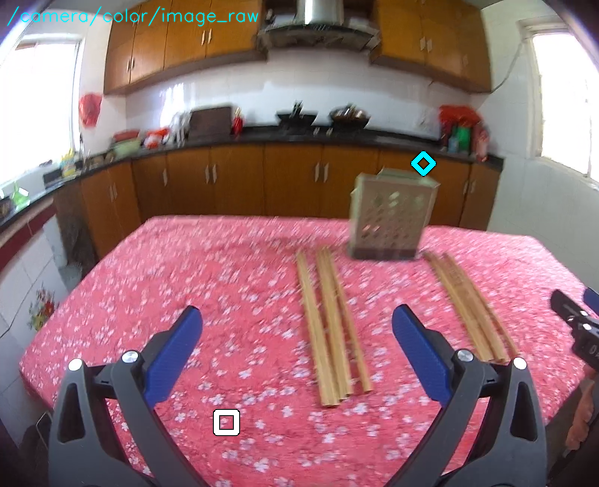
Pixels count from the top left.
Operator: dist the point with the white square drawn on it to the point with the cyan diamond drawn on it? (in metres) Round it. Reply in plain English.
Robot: Approximately 1.7 m.
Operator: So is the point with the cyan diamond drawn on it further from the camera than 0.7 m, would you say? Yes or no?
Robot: Yes
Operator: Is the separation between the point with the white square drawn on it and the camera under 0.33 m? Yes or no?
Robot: Yes
